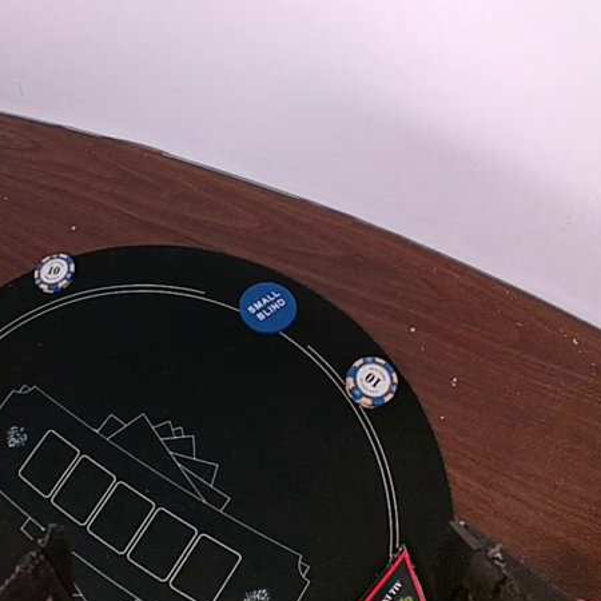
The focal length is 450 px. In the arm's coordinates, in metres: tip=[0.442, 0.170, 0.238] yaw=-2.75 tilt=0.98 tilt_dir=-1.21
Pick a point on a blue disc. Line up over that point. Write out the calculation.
Blue disc: pixel (267, 303)
Where the gripper would land: (248, 571)
Error right in the picture ≈ 0.019 m
Error up in the picture ≈ 0.213 m
Picture right, in the arm's axes = (cos(yaw), sin(yaw)) = (cos(-2.75), sin(-2.75)) = (-0.924, -0.382)
Picture up, in the arm's axes = (-sin(yaw), cos(yaw)) = (0.382, -0.924)
Move = error right * picture right + error up * picture up = 0.019 * (-0.924, -0.382) + 0.213 * (0.382, -0.924) = (0.064, -0.204) m
Target = tip + move = (0.442, 0.170) + (0.064, -0.204) = (0.506, -0.034) m
Distance to move = sqrt(0.064^2 + (-0.204)^2) = 0.214 m
Lined up to begin with (within 0.02 m)? 0.214 >= 0.02, so no
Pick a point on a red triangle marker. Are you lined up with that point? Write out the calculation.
Red triangle marker: pixel (395, 600)
Where the gripper would land: (248, 571)
Error right in the picture ≈ 0.101 m
Error up in the picture ≈ -0.029 m
Picture right, in the arm's axes = (cos(yaw), sin(yaw)) = (cos(-2.75), sin(-2.75)) = (-0.924, -0.382)
Picture up, in the arm's axes = (-sin(yaw), cos(yaw)) = (0.382, -0.924)
Move = error right * picture right + error up * picture up = 0.101 * (-0.924, -0.382) + (-0.029) * (0.382, -0.924) = (-0.104, -0.012) m
Target = tip + move = (0.442, 0.170) + (-0.104, -0.012) = (0.338, 0.158) m
Distance to move = sqrt((-0.104)^2 + (-0.012)^2) = 0.105 m
Lined up (within 0.02 m)? 0.105 >= 0.02, so no
